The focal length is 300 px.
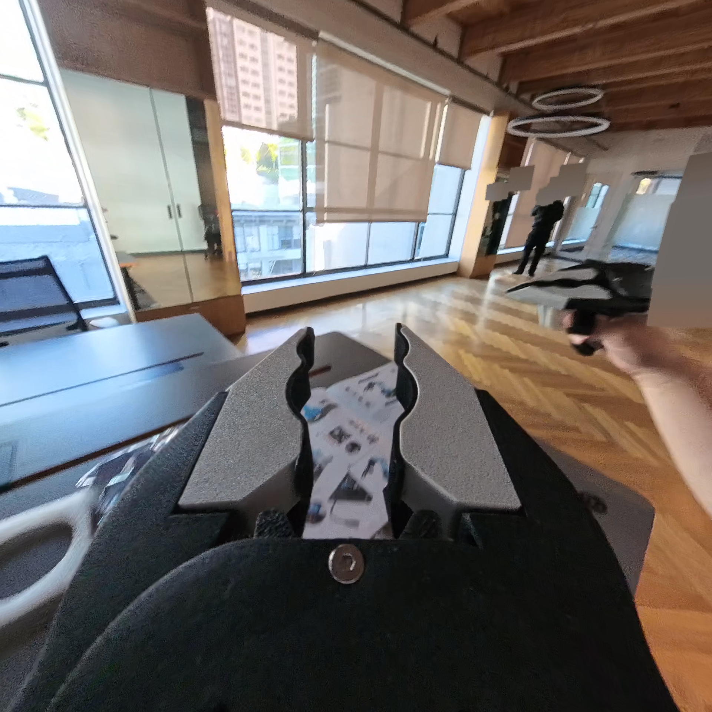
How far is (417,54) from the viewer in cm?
349.1

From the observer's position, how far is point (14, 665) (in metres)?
0.26

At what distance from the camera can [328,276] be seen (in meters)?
4.36

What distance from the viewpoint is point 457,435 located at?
7.8cm

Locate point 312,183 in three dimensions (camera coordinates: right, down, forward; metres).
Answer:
(-0.547, -2.182, 3.784)

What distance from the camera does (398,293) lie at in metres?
4.97

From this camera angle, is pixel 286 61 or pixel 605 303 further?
pixel 286 61

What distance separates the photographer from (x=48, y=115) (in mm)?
2241

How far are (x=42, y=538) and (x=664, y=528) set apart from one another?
7.781 ft

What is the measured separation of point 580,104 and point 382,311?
9.923ft

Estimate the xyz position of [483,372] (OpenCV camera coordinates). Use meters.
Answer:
(1.215, 0.157, 2.842)

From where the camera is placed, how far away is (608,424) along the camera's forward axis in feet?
7.40

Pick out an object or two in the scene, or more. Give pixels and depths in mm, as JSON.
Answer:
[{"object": "herringbone wood floor", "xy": [520, 347], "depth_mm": 3365}, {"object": "printed parts sheet", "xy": [349, 443], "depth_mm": 497}]

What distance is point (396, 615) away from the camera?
44mm

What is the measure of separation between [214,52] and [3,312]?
2.62 metres

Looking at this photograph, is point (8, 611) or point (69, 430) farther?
point (69, 430)

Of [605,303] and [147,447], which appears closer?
[605,303]

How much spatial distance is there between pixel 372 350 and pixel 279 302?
3.26 meters
